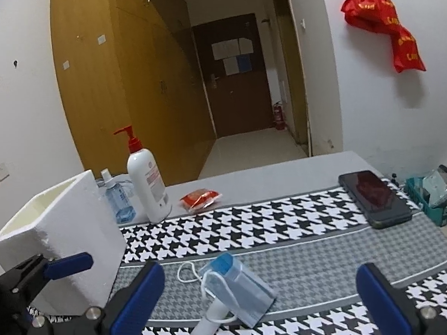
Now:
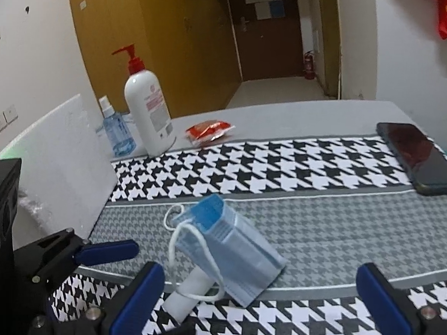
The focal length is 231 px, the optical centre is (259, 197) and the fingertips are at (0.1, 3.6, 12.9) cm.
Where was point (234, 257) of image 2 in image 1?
[242, 291]
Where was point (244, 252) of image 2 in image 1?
[249, 287]
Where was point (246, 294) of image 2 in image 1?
[251, 318]
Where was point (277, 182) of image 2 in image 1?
[262, 237]
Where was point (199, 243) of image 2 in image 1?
[221, 282]
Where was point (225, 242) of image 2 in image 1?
[236, 281]
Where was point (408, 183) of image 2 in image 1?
[365, 222]
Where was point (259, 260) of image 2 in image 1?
[259, 293]
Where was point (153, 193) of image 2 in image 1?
[163, 255]
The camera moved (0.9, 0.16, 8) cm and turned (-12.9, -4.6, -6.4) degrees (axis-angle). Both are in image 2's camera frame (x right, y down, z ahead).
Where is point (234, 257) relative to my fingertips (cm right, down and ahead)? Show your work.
In image 1: (242, 291)
Lens distortion: too large to triangulate
Depth ≈ 13.4 cm
Right of the camera = (x − centre x) × depth / focal length = (234 − 259) × 13.4 / 231 = -1.5 cm
Down from the camera = (y − centre y) × depth / focal length = (257 − 197) × 13.4 / 231 = 3.5 cm
Offset = (right, down, depth) − fingertips = (-1.5, 3.5, 13.4) − (0.1, 3.6, 12.9) = (-1.6, -0.1, 0.5) cm
Between the fingers? yes
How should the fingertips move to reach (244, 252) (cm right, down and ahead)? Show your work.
In image 1: (249, 287)
Lens distortion: too large to triangulate
Depth ≈ 13.6 cm
Right of the camera = (x − centre x) × depth / focal length = (244 − 259) × 13.6 / 231 = -0.9 cm
Down from the camera = (y − centre y) × depth / focal length = (252 − 197) × 13.6 / 231 = 3.2 cm
Offset = (right, down, depth) − fingertips = (-0.9, 3.2, 13.6) − (0.1, 3.6, 12.9) = (-1.0, -0.4, 0.7) cm
Between the fingers? maybe
